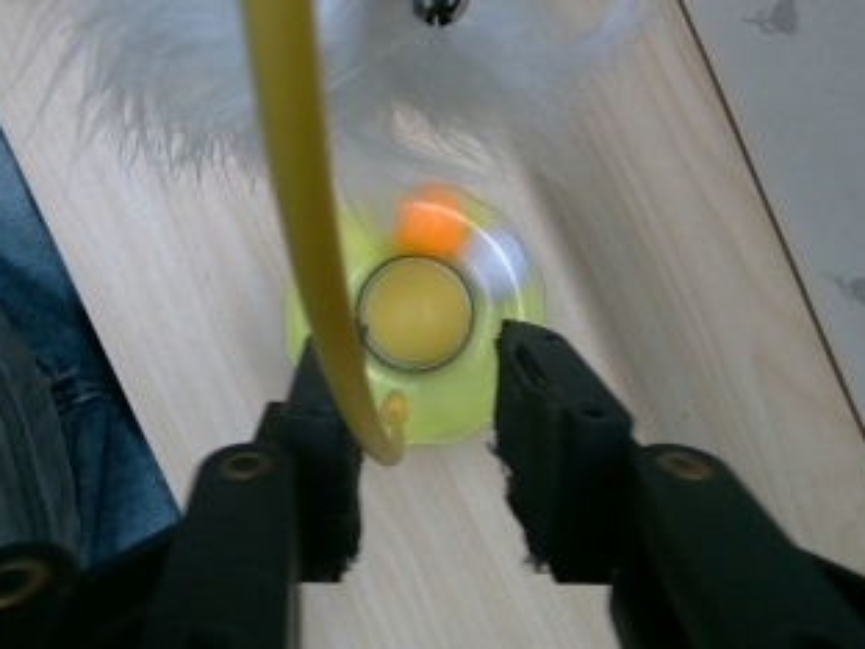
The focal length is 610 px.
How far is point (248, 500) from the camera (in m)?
0.066
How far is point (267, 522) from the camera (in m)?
0.063
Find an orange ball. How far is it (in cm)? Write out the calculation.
Pixel: (431, 226)
Endpoints: (397, 221), (464, 221)
Apparent size = 464 − 397 = 67 px
Actual size ≈ 2.1 cm
Distance from the camera = focal length × actual size ÷ apparent size = 610 × 2.1 ÷ 67 = 19.1 cm
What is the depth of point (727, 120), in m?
0.243
